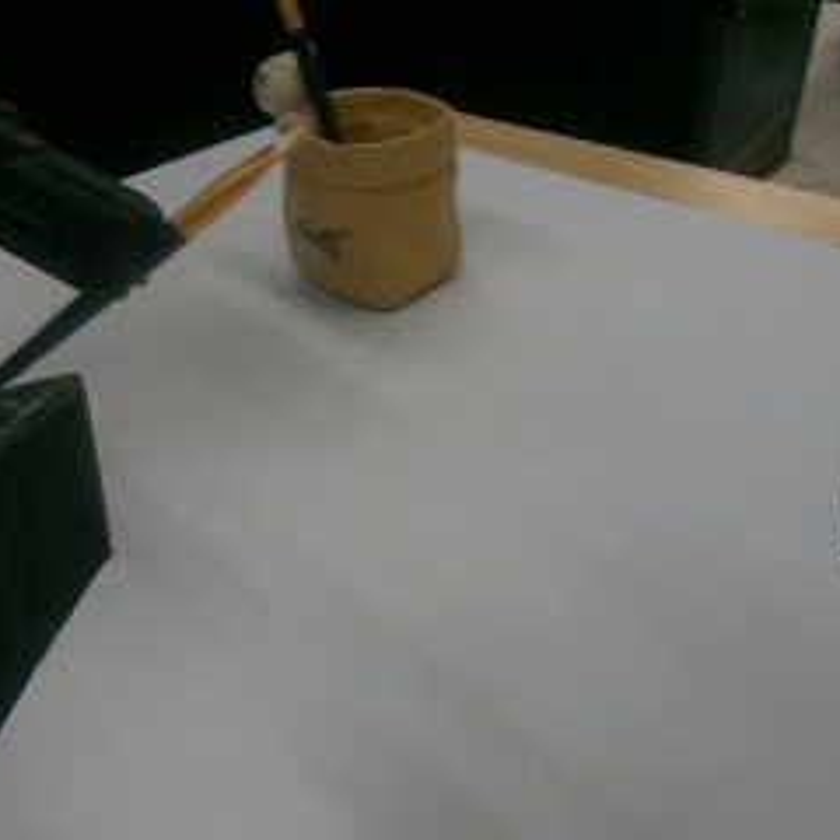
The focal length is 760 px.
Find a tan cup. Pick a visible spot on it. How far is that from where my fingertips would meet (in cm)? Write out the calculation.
Where the fingertips would meet: pixel (482, 463), depth ≈ 11.2 cm
Tan cup: pixel (369, 183), depth ≈ 30.9 cm
Forward = object depth − fingertip depth = 30.9 − 11.2 = 19.7 cm
Right of the fingertips ≈ -3.0 cm
Down from the fingertips ≈ -10.2 cm
Total distance = √(forward² + right² + down²) = √(19.7² + (-3.0)² + (-10.2)²) = 22.4 cm
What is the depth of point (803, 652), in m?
0.20
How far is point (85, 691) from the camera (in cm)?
20.5
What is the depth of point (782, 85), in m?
1.80
